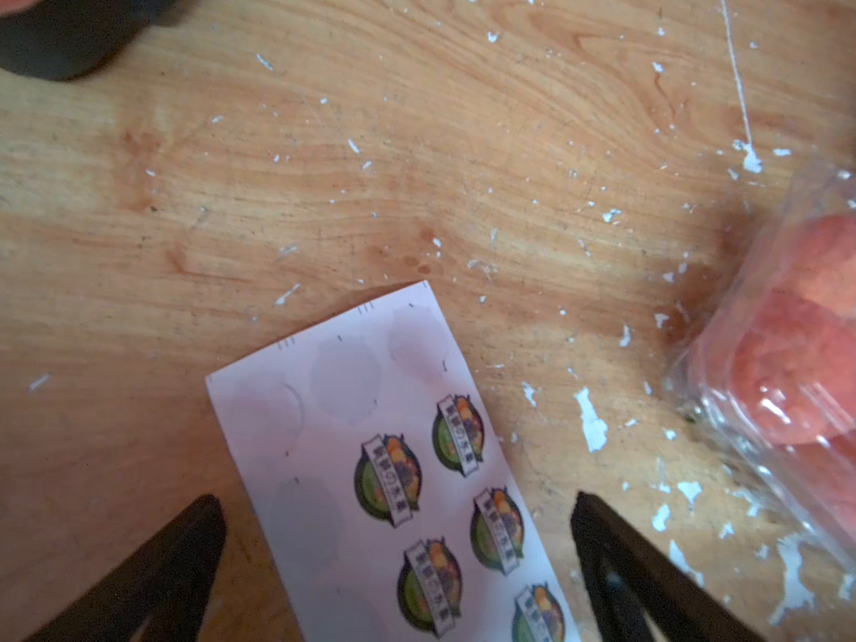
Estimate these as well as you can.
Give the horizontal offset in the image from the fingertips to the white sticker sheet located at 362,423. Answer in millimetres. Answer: Left: 9 millimeters.
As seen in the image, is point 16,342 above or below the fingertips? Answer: Above.
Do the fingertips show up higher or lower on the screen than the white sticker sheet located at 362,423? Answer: Lower.
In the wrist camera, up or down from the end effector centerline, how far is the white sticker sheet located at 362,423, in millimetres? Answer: Up: 11 millimeters.
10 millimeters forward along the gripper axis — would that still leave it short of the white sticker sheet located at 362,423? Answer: Yes.
